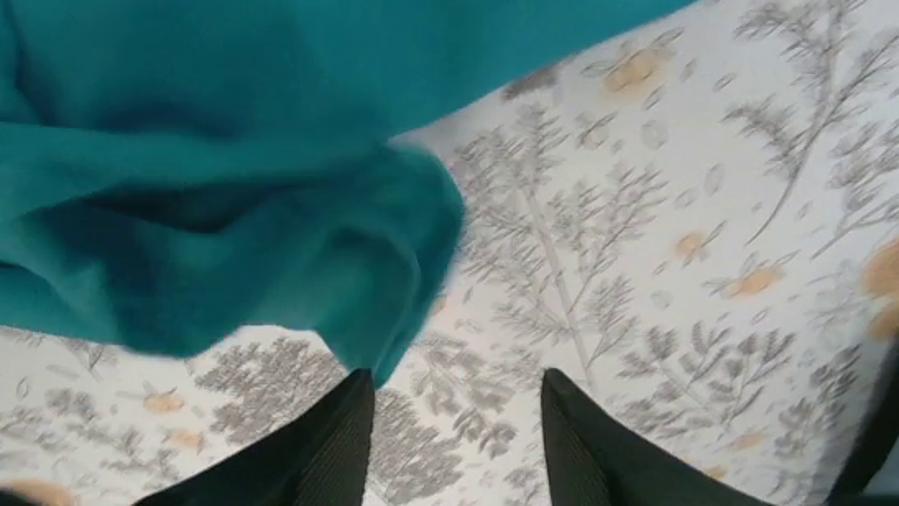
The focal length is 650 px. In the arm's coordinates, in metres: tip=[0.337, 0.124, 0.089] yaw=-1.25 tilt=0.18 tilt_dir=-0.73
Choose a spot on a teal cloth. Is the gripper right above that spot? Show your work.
Teal cloth: at (176, 73)
Going straight down, the gripper lands at: (423, 207)
Error right in the image ≈ -0.059 m
Error up in the image ≈ 0.044 m
Image right, in the arm's axes = (cos(yaw), sin(yaw)) = (cos(-1.25), sin(-1.25)) = (0.315, -0.949)
Image up, in the arm's axes = (-sin(yaw), cos(yaw)) = (0.949, 0.315)
Move = error right × image right + error up × image up = -0.059 × (0.315, -0.949) + 0.044 × (0.949, 0.315) = (0.023, 0.070) m
Goal = tip + move = (0.337, 0.124) + (0.023, 0.070) = (0.360, 0.194) m
Length of the move = √(0.023² + 0.070²) = 0.074 m
Lined up (within 0.02 m)? 0.074 ≥ 0.02, so no
